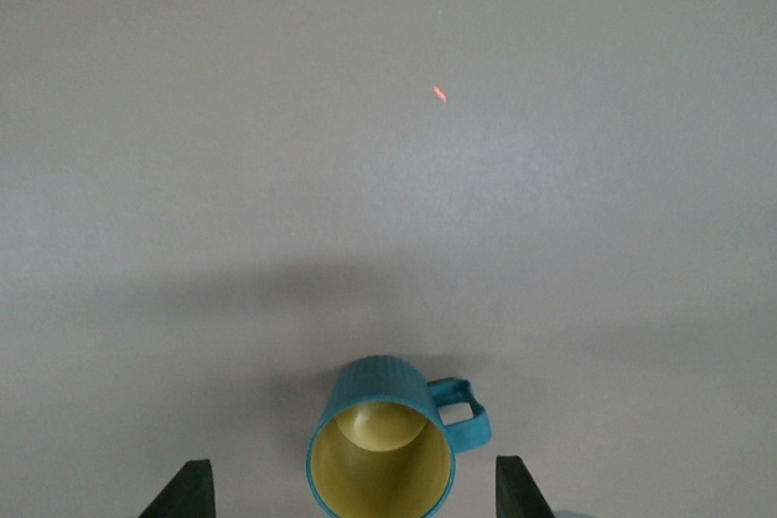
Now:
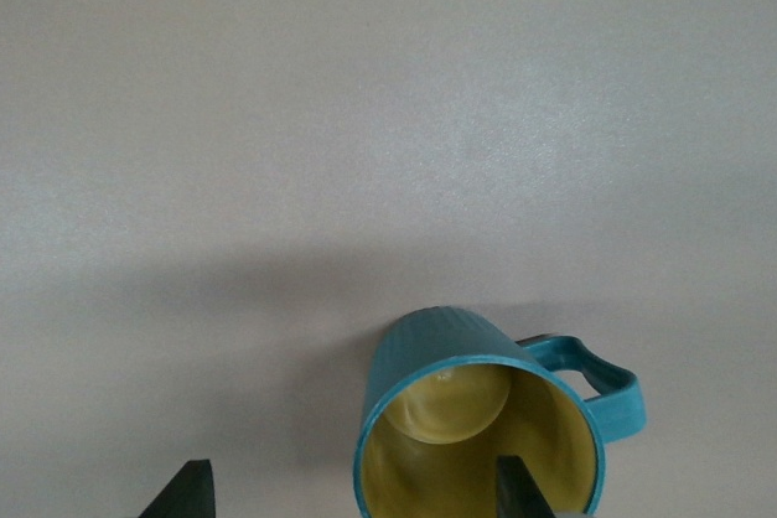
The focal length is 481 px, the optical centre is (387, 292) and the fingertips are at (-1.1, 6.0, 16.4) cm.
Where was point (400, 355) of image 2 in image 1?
[351, 386]
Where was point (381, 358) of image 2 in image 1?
[338, 386]
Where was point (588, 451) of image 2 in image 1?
[448, 465]
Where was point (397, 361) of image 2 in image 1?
[348, 390]
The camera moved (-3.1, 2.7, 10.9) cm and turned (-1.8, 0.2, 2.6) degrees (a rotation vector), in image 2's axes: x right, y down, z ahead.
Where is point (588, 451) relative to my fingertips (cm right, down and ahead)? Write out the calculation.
In image 1: (448, 465)
Lens distortion: small
Corrected for the turn = (448, 465) rotated by (1.8, -0.2, -2.6) degrees = (453, 445)
Shift in x = 453 - 588 = -135 px
Pixels from centre = 453 - 387 = 66 px
Depth = (focal length * move right - pixels from centre * move ahead) / shift = (481 * (-3.1) - 66 * 10.9) / (-135) = (-1491.1 - 719.4) / (-135) = -2210.5 / (-135) = 16.4 cm
Right of the camera = (x - centre x) * depth / focal length = (588 - 387) * 16.4 / 481 = 6.9 cm
Down from the camera = (y - centre y) * depth / focal length = (451 - 292) * 16.4 / 481 = 5.4 cm
Offset = (right, down, depth) - fingertips = (6.9, 5.4, 16.4) - (-1.1, 6.0, 16.4) = (8.0, -0.6, 0.0) cm
Is that point where the fingertips would close? no
